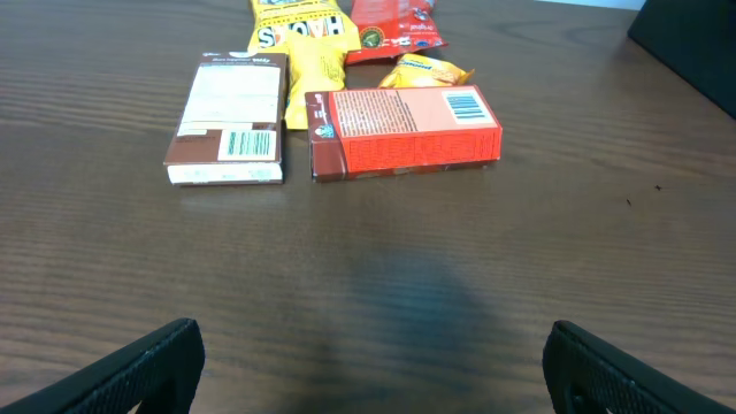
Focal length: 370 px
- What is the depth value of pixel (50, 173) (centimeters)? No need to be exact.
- 27 centimeters
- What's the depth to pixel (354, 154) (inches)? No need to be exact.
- 10 inches
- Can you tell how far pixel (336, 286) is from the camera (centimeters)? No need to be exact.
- 23 centimeters
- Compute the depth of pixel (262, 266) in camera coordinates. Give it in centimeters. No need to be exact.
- 23 centimeters
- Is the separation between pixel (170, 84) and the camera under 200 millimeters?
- no
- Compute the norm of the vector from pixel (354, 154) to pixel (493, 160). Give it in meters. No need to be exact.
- 0.11 meters
